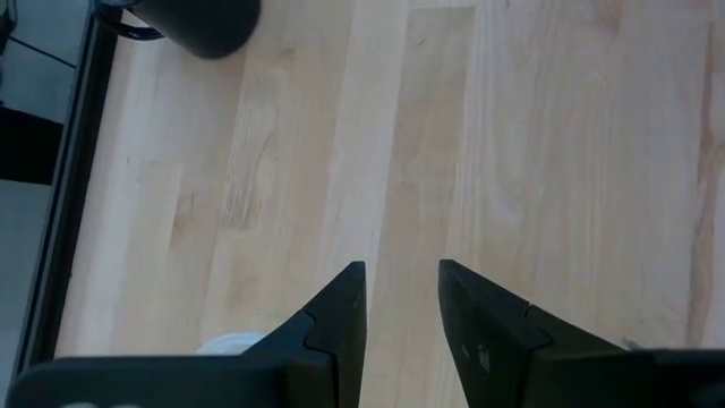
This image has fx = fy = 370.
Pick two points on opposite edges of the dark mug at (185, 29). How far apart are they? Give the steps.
Physical span ≈ 12.6 cm
Endpoints: (110, 29), (253, 29)
Span in the image = 253 - 110 = 143 px
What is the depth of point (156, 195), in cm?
32.8
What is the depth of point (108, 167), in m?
0.350
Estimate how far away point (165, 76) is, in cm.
34.2
